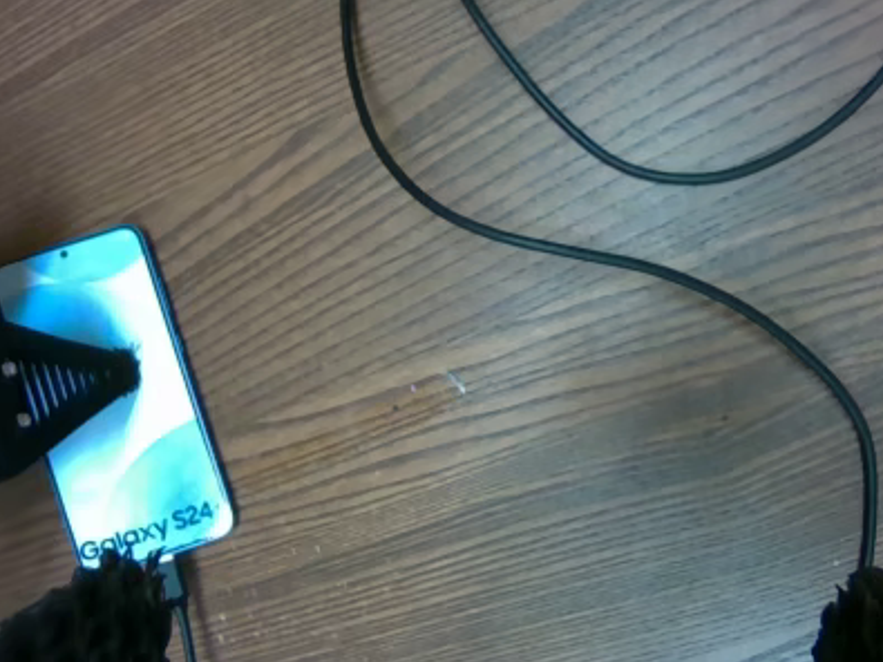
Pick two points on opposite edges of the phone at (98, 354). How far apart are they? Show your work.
Real size: about 16.1 cm
Edges: (63, 244), (162, 552)
Apparent size = sqrt((162 - 63)^2 + (552 - 244)^2) = 324 px
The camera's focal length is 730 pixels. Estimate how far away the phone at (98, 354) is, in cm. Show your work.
Depth = focal length * real size / apparent size = 730 * 16.1 / 324 = 36.3 cm
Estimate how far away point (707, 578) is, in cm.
30.8
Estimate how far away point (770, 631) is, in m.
0.304
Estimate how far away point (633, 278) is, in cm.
30.9
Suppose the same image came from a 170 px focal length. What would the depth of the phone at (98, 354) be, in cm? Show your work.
Depth = focal length * real size / apparent size = 170 * 16.1 / 324 = 8.4 cm
